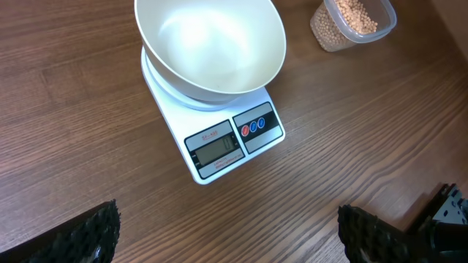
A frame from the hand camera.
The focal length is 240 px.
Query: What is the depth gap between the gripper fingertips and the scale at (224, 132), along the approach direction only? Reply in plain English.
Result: Only counting the approach direction, the scale at (224, 132) is forward of the fingertip plane by 20.6 centimetres.
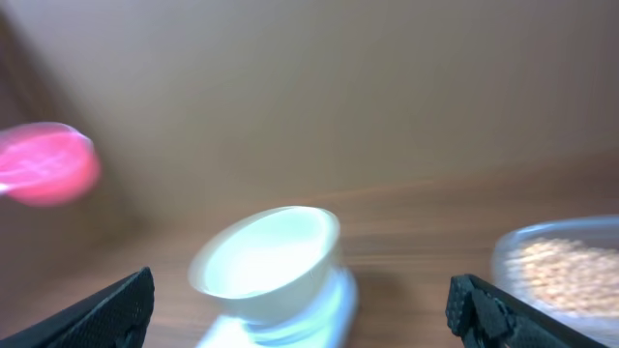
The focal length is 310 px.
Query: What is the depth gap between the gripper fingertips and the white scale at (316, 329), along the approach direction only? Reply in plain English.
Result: Only counting the approach direction, the white scale at (316, 329) is forward of the fingertip plane by 15.7 centimetres.
